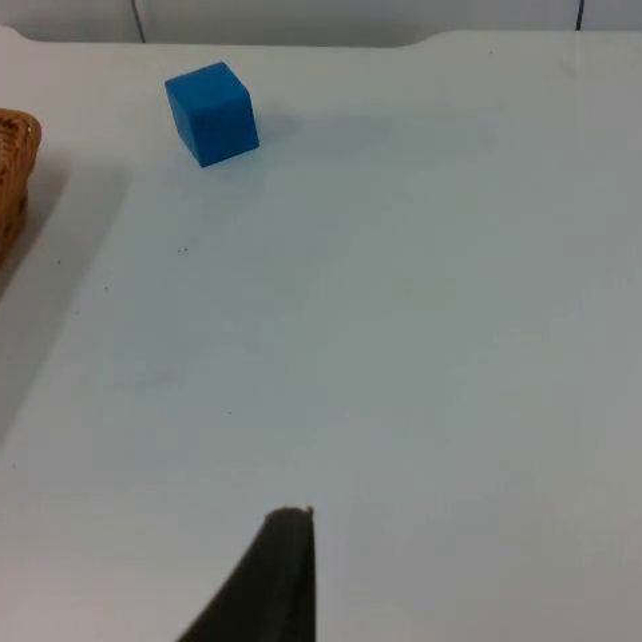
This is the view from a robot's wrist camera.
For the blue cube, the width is 6 cm.
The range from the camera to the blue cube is 59 cm.
